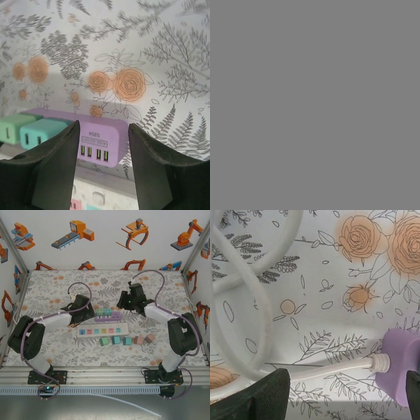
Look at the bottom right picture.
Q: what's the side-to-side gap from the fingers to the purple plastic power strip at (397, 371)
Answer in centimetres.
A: right 3.3
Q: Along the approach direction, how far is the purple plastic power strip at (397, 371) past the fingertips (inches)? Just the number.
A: 0.3
